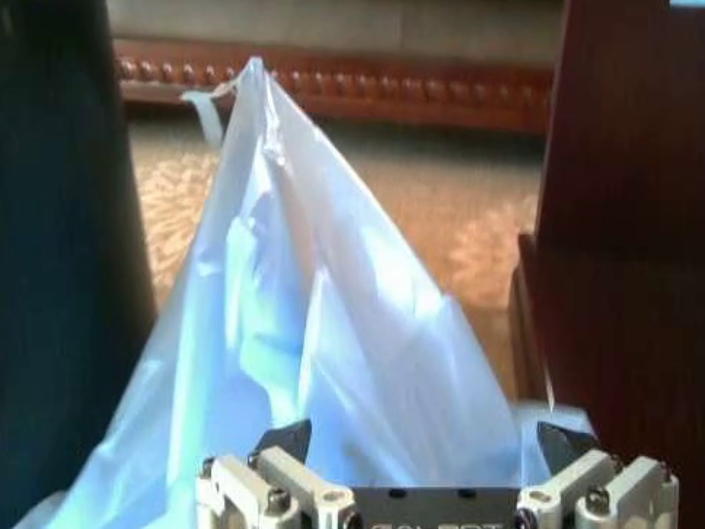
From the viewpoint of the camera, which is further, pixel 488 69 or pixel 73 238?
pixel 488 69

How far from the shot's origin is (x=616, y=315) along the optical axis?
1.286 ft

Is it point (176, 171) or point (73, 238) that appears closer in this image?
point (73, 238)

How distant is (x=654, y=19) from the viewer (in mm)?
386

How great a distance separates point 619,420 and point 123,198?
363mm

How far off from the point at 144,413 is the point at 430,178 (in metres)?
0.611

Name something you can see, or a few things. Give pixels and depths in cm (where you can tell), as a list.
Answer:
- bin [21, 254]: 28.4 cm
- bag [305, 343]

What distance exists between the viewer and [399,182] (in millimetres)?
812

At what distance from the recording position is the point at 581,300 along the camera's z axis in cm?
41.0

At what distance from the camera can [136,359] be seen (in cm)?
36.6

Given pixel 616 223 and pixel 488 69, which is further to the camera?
pixel 488 69

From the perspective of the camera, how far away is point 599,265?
45.0cm

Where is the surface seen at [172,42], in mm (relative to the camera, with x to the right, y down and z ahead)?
(-316, -294, 874)

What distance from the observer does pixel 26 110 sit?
0.897ft

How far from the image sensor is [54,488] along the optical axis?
0.322 m

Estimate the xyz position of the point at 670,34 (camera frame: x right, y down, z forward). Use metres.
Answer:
(0.275, -0.150, 0.386)

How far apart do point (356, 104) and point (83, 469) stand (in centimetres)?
62.7

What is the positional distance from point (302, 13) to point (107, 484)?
0.660 m
